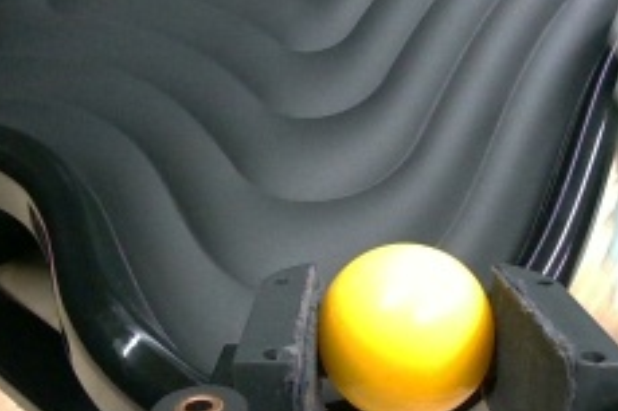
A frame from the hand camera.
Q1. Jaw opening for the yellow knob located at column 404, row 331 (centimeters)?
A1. About 3.0 cm across.

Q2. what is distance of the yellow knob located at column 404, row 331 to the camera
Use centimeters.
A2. It's roughly 9.0 cm from the lens.

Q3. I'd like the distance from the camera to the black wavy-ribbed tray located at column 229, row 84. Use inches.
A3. Approximately 7.2 in.

